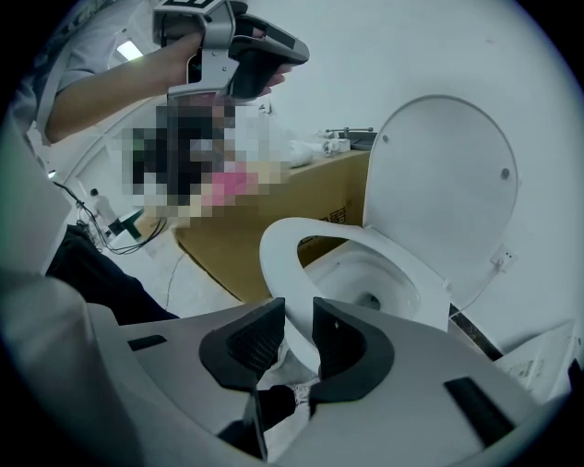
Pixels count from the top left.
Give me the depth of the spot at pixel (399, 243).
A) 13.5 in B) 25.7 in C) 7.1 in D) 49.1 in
A
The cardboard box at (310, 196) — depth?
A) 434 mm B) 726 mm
A
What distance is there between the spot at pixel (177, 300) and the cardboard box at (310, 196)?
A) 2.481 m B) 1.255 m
B
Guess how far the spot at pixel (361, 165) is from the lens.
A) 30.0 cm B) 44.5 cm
B
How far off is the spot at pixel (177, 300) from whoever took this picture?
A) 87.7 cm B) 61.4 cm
A
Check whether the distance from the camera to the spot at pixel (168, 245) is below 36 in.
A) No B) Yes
A
